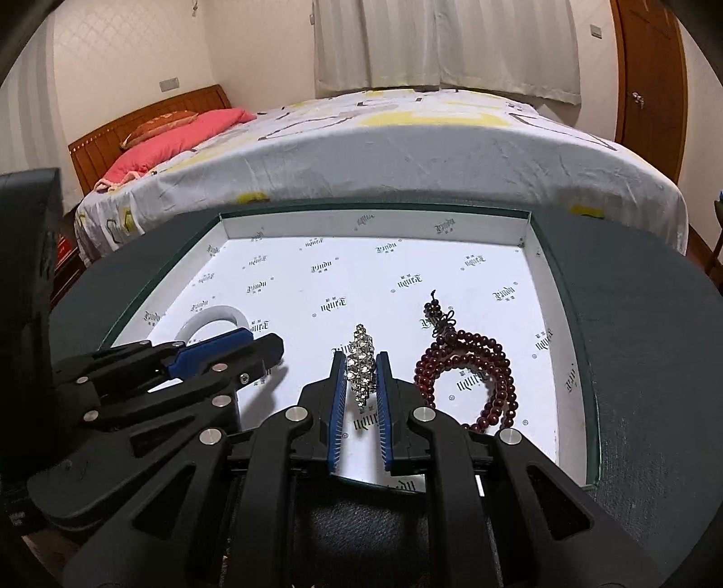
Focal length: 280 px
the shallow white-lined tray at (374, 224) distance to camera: 9.8 inches
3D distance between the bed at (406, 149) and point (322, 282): 10.2 inches
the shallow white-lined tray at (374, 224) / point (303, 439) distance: 8.3 inches
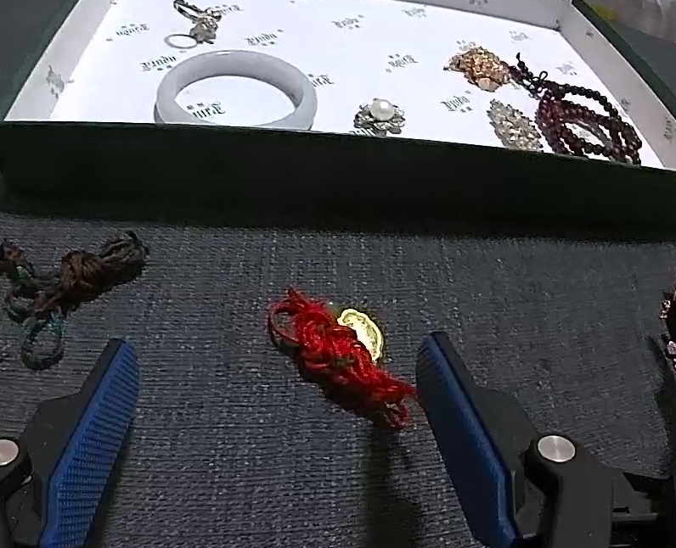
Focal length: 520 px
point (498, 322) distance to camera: 6.7 inches
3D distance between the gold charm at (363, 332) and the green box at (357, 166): 2.2 inches
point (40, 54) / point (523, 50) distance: 11.3 inches
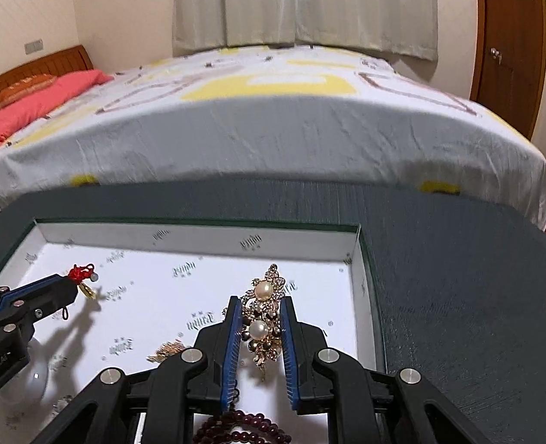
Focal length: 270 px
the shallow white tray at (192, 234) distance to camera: 7.6 inches
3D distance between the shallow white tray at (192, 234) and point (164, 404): 5.9 inches
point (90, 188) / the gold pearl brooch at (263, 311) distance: 15.4 inches
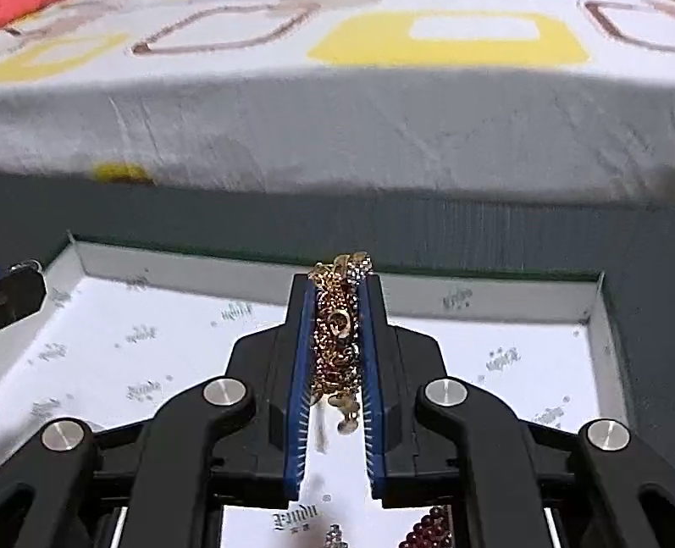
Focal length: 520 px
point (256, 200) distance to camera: 17.0 inches
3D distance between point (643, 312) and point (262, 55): 15.8 inches
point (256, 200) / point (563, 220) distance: 9.8 inches
